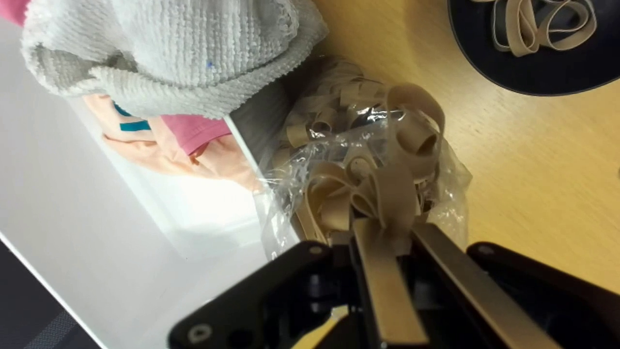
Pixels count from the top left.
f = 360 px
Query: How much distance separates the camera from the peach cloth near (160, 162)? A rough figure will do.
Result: 0.44 meters.
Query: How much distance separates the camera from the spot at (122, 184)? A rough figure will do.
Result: 0.48 meters.
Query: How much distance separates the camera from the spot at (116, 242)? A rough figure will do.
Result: 0.45 meters.
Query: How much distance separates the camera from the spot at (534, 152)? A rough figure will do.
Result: 0.37 meters.
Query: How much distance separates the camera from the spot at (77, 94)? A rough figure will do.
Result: 0.29 meters.
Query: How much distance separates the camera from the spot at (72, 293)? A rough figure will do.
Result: 0.38 meters.
